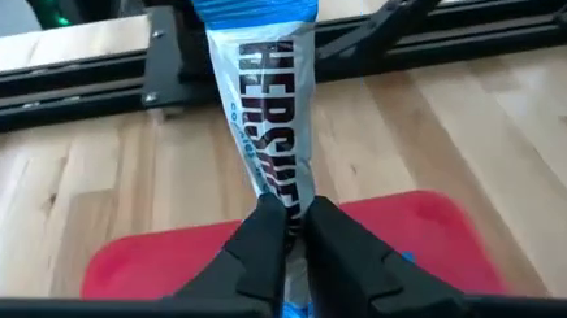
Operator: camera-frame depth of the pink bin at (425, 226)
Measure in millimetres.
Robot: 223 millimetres.
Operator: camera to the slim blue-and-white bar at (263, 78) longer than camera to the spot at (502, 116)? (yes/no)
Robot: No.
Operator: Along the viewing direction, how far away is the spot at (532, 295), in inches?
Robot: 9.8 inches.
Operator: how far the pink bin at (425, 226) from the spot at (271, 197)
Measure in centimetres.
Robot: 14.7 centimetres.
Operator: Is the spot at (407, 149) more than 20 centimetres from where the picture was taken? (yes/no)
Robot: Yes.
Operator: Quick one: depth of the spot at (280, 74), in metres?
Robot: 0.091 metres.
